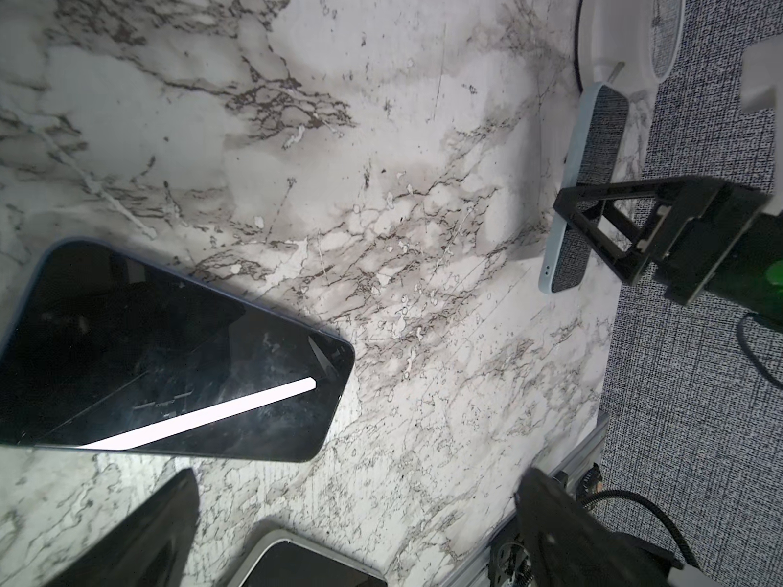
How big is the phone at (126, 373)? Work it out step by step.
Physical size: about 14.5 cm
Opposite edges: (10, 327), (319, 449)
Size in pixels = sqrt((319 - 10)^2 + (449 - 327)^2) = 332 px
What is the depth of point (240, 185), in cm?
15.0
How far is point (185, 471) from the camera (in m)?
0.091
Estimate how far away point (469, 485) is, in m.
0.335
